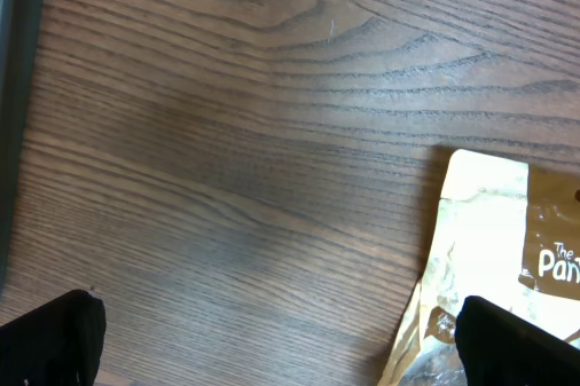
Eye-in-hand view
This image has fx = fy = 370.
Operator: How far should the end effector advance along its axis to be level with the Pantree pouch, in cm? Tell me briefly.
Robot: Approx. 8.7 cm.
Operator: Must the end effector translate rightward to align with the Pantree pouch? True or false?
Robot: True
